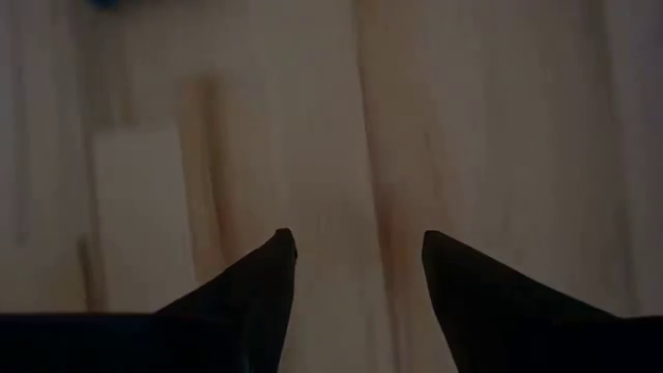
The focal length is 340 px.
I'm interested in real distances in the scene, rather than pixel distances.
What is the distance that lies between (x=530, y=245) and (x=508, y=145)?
0.05 m

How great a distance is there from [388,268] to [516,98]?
0.11 m

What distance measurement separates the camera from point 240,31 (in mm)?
166

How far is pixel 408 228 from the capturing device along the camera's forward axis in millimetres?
172

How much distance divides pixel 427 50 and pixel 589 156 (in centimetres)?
10.5

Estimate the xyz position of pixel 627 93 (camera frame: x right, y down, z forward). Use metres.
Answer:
(0.160, -0.052, 0.181)

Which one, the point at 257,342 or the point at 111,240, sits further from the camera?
the point at 111,240

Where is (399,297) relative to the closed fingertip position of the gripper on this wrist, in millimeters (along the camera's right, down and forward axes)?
(24, 36, 62)

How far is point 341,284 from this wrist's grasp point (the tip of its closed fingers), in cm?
6.7

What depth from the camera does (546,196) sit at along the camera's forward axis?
0.583 feet

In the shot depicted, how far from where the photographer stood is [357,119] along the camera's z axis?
17.0cm

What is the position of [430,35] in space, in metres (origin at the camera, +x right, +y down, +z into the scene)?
(0.050, -0.080, 0.173)

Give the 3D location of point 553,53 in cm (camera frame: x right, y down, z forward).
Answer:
(11.8, -7.3, 17.8)

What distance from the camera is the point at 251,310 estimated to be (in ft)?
0.20

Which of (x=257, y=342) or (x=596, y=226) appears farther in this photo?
(x=596, y=226)

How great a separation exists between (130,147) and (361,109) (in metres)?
0.12

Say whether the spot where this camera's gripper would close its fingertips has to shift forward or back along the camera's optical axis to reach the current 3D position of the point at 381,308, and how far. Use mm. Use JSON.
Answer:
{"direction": "forward", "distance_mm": 62}

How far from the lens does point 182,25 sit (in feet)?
0.54

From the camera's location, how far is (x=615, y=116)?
180 millimetres

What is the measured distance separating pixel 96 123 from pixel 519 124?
21.4cm

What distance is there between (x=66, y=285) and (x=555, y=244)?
24.9 centimetres

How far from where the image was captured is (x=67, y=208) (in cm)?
16.0

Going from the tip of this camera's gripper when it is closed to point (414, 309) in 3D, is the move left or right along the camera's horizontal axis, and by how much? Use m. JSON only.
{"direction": "right", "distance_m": 0.032}

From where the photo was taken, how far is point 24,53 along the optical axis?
0.520 ft

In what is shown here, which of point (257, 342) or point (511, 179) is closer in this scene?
point (257, 342)
